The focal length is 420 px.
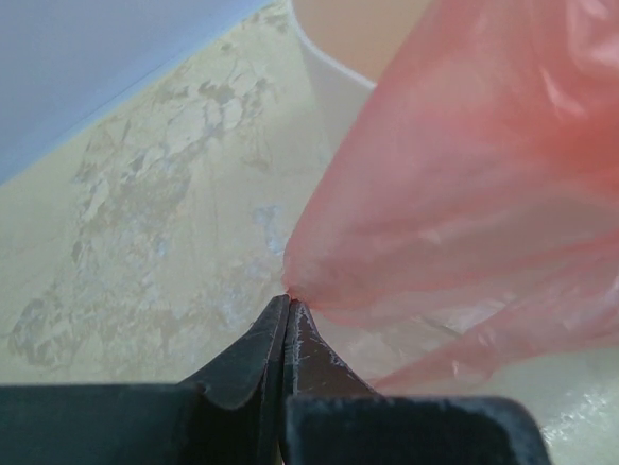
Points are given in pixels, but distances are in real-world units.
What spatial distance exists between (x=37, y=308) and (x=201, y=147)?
0.238 m

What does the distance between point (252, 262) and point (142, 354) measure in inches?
5.20

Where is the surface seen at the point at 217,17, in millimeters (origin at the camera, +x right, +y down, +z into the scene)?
(-120, -280, 542)

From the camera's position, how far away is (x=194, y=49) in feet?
1.729

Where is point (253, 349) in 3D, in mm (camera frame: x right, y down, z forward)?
(-13, 27, 96)

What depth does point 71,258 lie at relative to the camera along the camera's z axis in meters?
0.436

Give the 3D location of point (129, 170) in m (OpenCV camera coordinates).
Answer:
(-0.204, -0.070, 0.468)

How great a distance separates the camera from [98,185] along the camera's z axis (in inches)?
18.41

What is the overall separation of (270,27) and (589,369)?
49.7 cm

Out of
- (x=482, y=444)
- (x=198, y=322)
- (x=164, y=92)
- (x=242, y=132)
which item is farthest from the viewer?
(x=164, y=92)

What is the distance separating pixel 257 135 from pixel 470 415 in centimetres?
44.8

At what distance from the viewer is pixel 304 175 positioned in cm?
42.9

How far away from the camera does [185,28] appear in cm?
53.1

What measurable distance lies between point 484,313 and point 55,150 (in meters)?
0.506

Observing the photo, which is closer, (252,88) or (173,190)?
(173,190)

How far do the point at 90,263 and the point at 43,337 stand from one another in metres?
0.083

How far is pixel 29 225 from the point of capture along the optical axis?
0.462 m

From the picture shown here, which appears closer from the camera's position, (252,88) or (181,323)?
(181,323)

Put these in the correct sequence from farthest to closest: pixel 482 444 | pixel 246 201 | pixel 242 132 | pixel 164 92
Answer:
pixel 164 92
pixel 242 132
pixel 246 201
pixel 482 444

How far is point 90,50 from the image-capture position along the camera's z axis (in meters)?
0.483

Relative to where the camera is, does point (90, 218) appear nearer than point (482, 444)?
No

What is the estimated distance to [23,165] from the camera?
499 mm

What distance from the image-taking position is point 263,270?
0.396m
